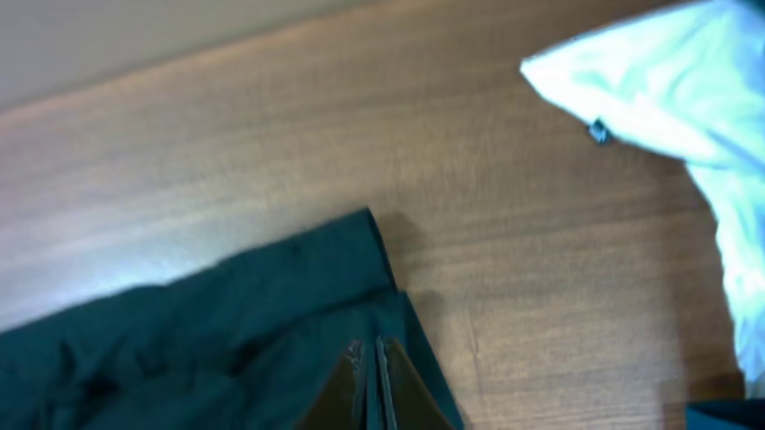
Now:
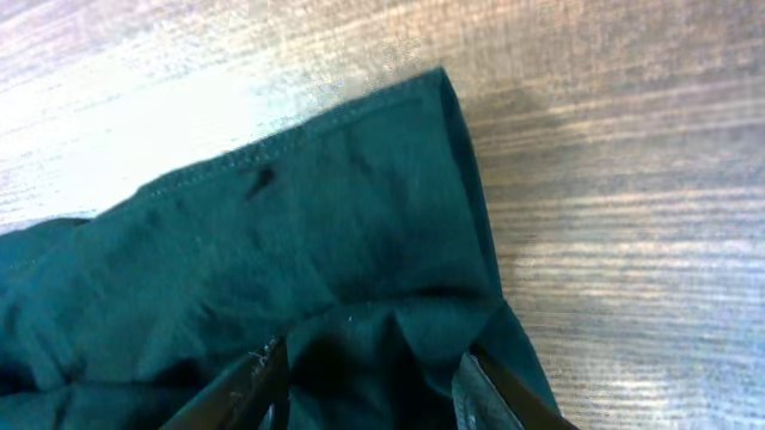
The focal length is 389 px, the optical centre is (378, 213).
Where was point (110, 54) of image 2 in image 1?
[175, 190]
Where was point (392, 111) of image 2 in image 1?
[345, 220]
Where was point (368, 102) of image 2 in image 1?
[334, 216]
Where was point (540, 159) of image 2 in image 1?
[406, 237]
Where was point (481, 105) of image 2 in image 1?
[381, 217]
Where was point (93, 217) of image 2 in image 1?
[166, 283]
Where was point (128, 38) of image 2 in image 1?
[189, 182]
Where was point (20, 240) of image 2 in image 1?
[99, 305]
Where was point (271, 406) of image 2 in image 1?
on the gripper
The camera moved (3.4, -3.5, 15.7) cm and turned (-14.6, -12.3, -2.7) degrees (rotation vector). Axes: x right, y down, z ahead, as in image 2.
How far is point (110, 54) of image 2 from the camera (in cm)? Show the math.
In image 1: (175, 190)
Lens distortion: small
Without the rotation = (175, 190) rotated by (14.6, 12.3, 2.7) degrees = (269, 85)
Shift in x = 269 − 110 = 159 px
Pixels from centre = 269 − 378 = -109 px
Depth = (focal length × move right − pixels from centre × move ahead) ÷ shift = (389 × 3.4 − (-109) × 15.7) ÷ 159 = (1322.6 − (-1711.3)) ÷ 159 = 3033.9 ÷ 159 = 19.1 cm
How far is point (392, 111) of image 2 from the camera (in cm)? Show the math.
In image 1: (345, 220)
Lens distortion: small
Without the rotation = (345, 220) rotated by (14.6, 12.3, 2.7) degrees = (432, 119)
Shift in x = 432 − 392 = 40 px
Pixels from centre = 432 − 378 = 54 px
Depth = (focal length × move right − pixels from centre × move ahead) ÷ shift = (389 × 3.4 − 54 × 15.7) ÷ 40 = (1322.6 − 847.8) ÷ 40 = 474.8 ÷ 40 = 11.9 cm
